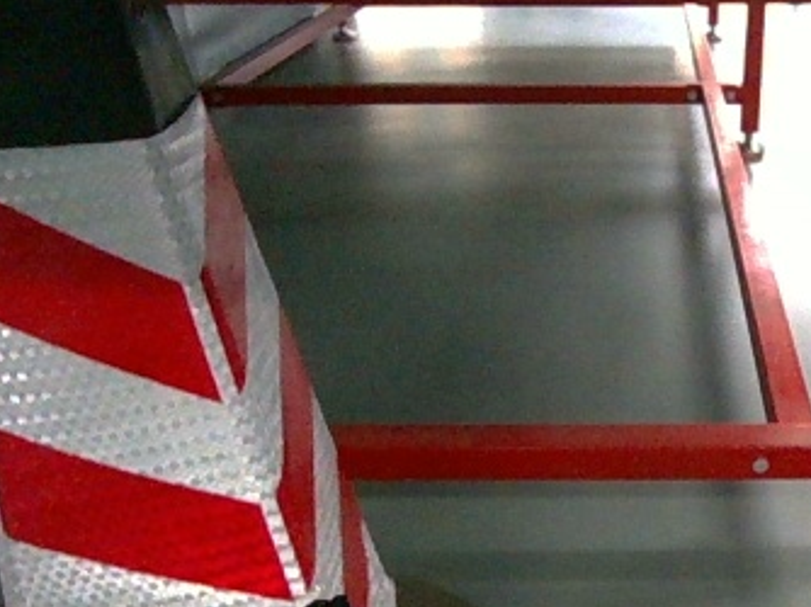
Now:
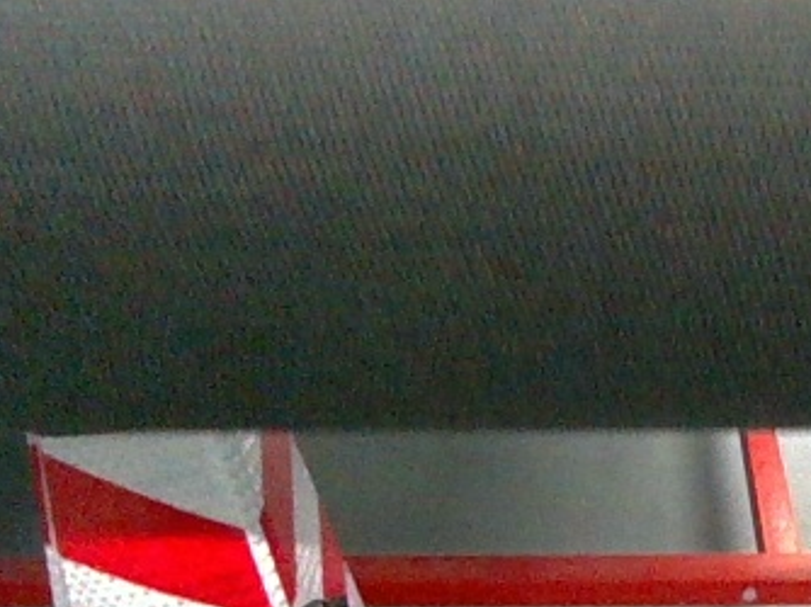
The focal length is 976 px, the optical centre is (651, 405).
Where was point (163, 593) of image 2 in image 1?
[95, 365]
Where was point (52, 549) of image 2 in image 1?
out of view
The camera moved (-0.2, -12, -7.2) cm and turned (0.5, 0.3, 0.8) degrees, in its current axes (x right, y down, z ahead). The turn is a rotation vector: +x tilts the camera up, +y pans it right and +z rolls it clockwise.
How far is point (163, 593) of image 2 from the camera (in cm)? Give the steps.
In image 1: (95, 365)
Lens distortion: small
With the camera's turn undone = (95, 365) rotated by (-0.5, -0.3, -0.8) degrees = (88, 381)
Shift in y = 381 − 593 = -212 px
Pixels from centre = 381 − 405 = -24 px
Depth = (focal length × move down − pixels from centre × move ahead) / shift = (976 × (-12) − (-24) × (-7.2)) / (-212) = (-11712 − 172.8) / (-212) = -11884.8 / (-212) = 56.1 cm
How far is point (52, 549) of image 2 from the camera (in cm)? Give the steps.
In image 1: out of view, so can't triangulate
Depth by eye ≈ 53.7 cm
